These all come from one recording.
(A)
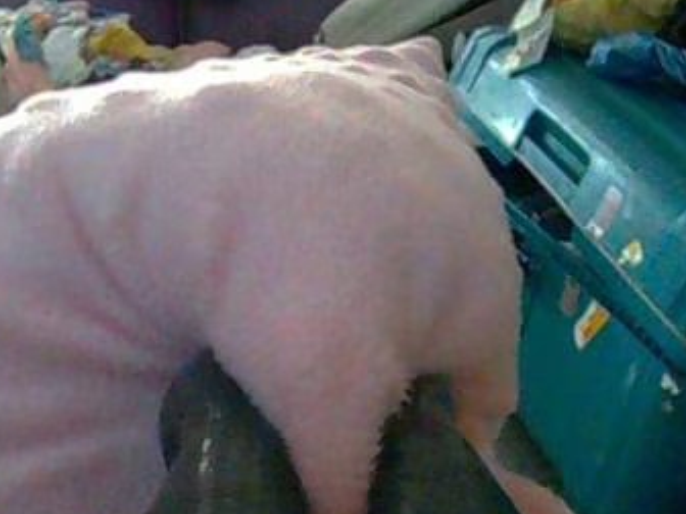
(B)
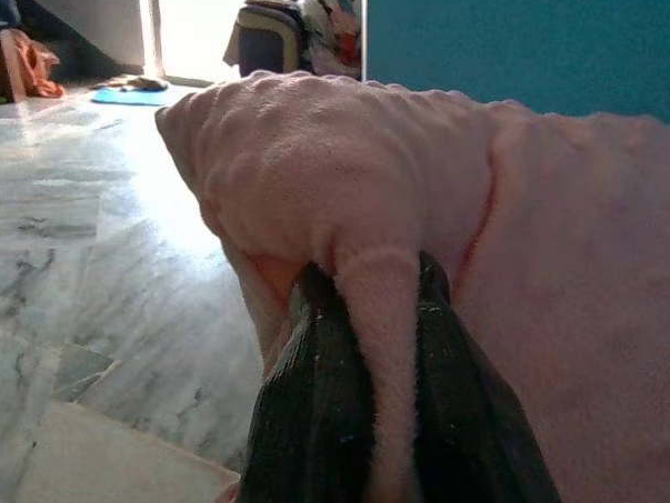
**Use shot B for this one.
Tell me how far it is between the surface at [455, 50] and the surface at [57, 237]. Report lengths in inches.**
The distance is about 38.7 inches.

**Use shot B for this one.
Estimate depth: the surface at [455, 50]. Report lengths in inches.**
Depth: 16.2 inches.

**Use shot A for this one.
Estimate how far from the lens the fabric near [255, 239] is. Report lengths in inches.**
Depth: 3.3 inches.

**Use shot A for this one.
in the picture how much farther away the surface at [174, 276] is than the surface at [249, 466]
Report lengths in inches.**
Approximately 1.0 inches.

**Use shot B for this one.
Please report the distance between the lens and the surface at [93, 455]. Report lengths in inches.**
Roughly 23.6 inches from the viewpoint.

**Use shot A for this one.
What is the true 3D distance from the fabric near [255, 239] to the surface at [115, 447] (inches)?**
They're about 1.4 inches apart.

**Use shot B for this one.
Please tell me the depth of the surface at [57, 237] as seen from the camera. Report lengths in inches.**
It's 40.7 inches away.

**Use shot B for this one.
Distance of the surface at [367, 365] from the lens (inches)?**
Approximately 2.5 inches.

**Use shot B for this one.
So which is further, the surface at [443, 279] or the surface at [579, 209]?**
The surface at [579, 209] is deeper.

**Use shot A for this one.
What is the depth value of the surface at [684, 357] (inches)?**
Somewhere near 23.3 inches.

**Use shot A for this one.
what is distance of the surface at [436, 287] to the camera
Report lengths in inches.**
I'd estimate 3.4 inches.

